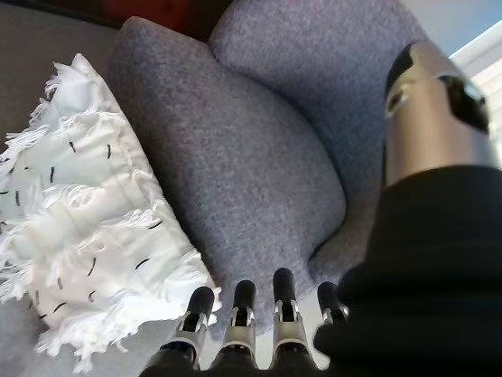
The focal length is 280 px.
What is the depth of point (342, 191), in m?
0.852
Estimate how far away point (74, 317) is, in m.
0.442
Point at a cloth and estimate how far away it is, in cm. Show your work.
Location: (91, 243)
Edge pixels: (21, 133), (131, 334)
Size in the image = √((131 - 21)² + (334 - 133)²) = 229 px
True size ≈ 33.9 cm
Distance from the camera = focal length · true size / size in the image = 280 · 33.9 / 229 = 41.4 cm
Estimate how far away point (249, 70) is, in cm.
69.5
